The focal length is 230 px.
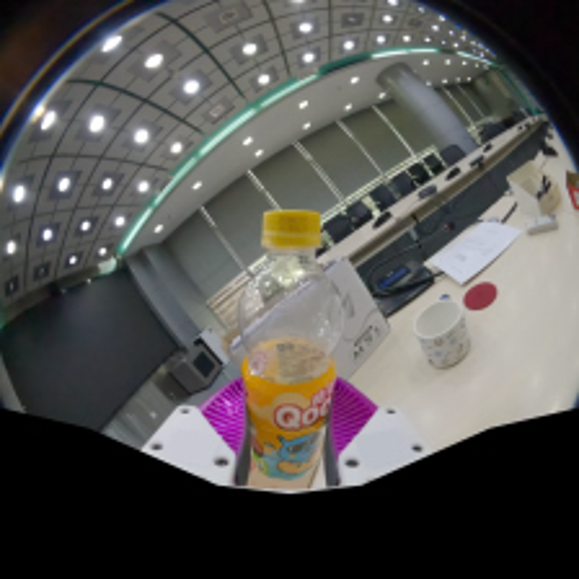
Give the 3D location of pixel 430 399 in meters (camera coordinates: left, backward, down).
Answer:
(-0.219, -0.269, 0.173)

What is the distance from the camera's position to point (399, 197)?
456.1cm

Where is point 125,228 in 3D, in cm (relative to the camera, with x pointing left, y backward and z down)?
(280.5, -298.2, -102.2)

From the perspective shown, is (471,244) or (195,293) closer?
(471,244)

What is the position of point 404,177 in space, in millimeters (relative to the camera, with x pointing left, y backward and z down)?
(-2757, -4437, -2686)

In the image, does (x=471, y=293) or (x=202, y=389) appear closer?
(x=471, y=293)

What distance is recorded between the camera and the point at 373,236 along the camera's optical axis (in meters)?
1.627

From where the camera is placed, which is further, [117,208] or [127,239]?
[127,239]

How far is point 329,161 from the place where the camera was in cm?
476.3

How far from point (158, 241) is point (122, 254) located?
1256 millimetres

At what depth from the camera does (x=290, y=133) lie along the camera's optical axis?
4.017 metres

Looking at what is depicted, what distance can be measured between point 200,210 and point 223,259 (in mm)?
1340

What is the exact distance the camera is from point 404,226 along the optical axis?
1.535 metres

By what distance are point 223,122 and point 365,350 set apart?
131.67 inches

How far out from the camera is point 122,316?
3074 mm

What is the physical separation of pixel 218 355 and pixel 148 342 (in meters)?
1.312

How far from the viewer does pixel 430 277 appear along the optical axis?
525 millimetres

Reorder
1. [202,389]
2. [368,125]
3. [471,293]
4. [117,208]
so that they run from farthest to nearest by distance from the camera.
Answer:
[368,125] > [202,389] > [117,208] > [471,293]

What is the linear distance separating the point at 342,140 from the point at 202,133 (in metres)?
3.753

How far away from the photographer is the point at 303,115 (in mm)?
3432

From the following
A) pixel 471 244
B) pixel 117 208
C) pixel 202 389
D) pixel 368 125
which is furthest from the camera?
pixel 368 125

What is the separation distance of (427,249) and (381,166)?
426.8 centimetres

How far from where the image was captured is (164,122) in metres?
1.611
